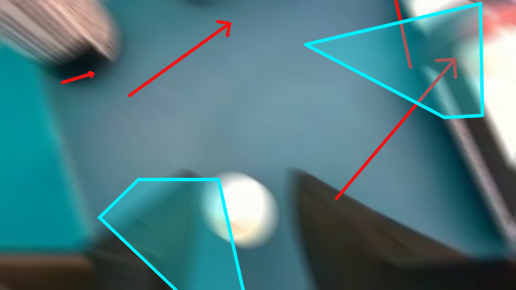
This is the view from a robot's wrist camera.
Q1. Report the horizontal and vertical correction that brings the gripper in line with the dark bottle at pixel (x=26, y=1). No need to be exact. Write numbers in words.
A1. Left by sixty-three millimetres, then up by fifty-seven millimetres

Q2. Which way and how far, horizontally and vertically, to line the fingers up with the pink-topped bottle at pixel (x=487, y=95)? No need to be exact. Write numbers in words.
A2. Right by seventy-two millimetres, then up by thirty millimetres

